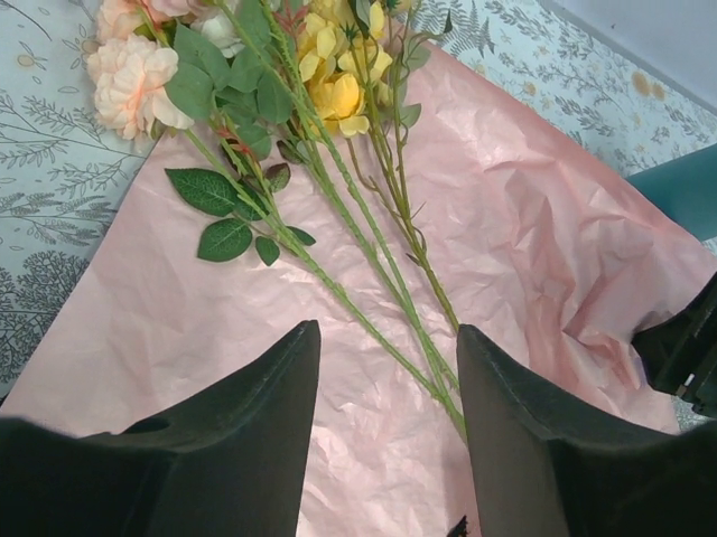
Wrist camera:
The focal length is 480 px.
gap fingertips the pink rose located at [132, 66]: 0.262 m
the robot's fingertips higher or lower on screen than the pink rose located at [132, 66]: lower
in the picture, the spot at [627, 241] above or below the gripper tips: above
